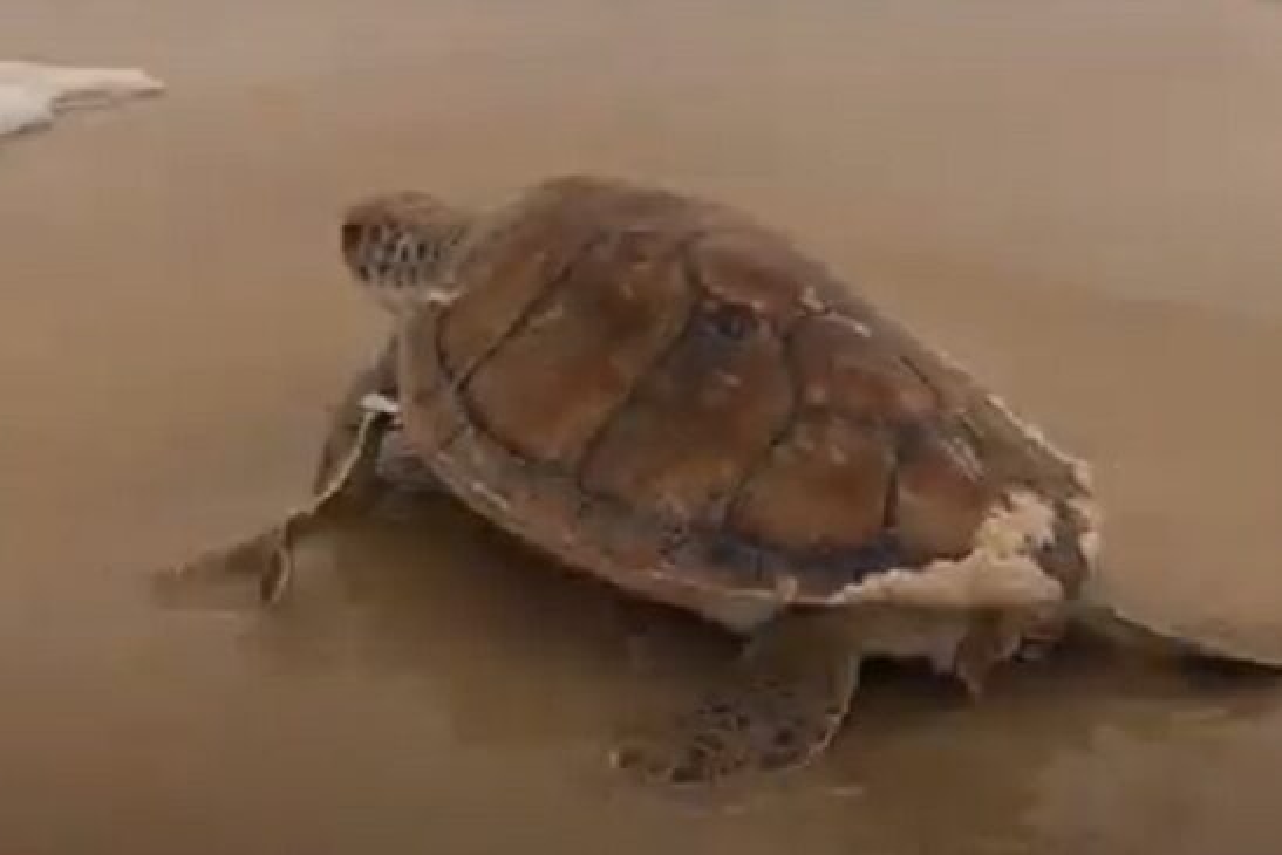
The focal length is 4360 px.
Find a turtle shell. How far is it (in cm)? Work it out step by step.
Location: (723, 418)
Endpoints: (423, 310), (1088, 553)
Apparent span = sqrt((1088 - 423)^2 + (553 - 310)^2) = 708 px
True span: about 41.0 cm
Depth = focal length * true span / apparent span = 4360 * 41.0 / 708 = 252.5 cm
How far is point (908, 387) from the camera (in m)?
2.517
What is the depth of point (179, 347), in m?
2.994
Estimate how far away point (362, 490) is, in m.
2.744
